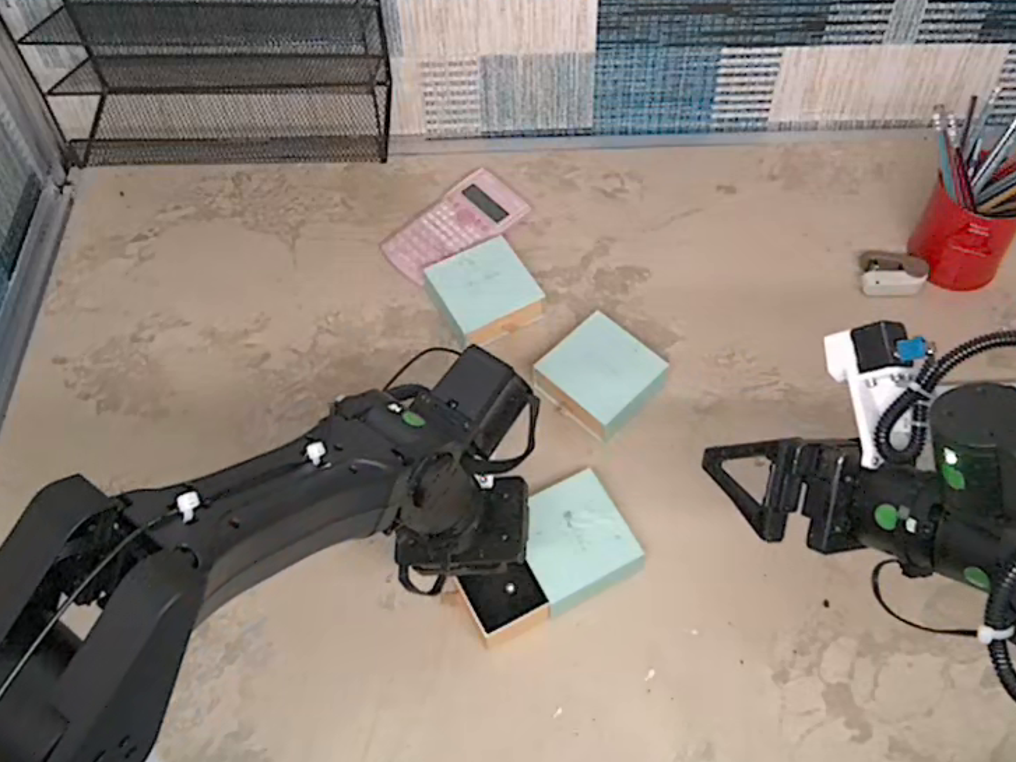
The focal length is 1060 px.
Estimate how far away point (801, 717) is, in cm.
84.6
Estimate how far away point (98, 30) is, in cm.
113.3
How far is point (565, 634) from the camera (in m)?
0.874
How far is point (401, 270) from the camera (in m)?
1.104
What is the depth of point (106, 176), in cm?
121.5
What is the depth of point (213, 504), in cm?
52.4
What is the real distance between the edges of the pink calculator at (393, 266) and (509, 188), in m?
0.155
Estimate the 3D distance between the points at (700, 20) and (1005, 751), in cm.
73.9
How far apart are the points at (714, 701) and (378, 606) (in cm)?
28.6
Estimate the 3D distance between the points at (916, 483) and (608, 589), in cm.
32.7
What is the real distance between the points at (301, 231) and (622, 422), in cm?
41.6
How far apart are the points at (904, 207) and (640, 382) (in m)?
0.401
